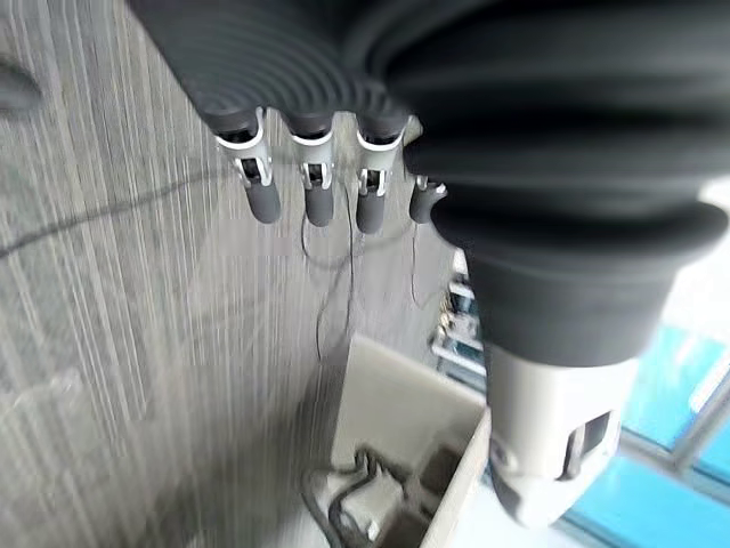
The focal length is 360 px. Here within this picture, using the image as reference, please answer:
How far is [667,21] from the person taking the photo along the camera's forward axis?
3.80 inches

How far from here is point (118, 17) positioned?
509 millimetres

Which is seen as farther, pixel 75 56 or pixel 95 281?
pixel 95 281

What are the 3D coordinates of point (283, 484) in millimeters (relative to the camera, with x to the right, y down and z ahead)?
(-380, 808, 1523)

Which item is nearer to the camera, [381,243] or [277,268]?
[277,268]

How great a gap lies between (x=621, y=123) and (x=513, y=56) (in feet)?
0.13

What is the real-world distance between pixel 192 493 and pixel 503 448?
1.19 meters

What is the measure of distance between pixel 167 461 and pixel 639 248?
3.823ft

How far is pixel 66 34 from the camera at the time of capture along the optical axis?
0.48 m

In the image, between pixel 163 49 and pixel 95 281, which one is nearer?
pixel 163 49

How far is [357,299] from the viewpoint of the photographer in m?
1.32

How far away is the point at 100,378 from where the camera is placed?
733 mm

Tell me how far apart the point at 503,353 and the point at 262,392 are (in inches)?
42.31

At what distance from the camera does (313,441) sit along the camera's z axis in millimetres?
1556

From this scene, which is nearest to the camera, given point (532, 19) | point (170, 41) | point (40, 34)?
point (532, 19)

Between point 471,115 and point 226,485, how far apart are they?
1406 millimetres

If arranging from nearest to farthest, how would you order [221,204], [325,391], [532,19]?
[532,19]
[221,204]
[325,391]

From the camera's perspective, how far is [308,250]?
1.02m

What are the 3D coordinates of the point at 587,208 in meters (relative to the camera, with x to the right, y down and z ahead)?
(0.076, -0.031, 0.127)

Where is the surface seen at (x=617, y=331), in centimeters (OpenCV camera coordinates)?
(10.6, 1.6, 15.5)

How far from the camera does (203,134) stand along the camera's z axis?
673 mm

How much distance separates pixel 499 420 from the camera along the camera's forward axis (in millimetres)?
238

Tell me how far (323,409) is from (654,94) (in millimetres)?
1526
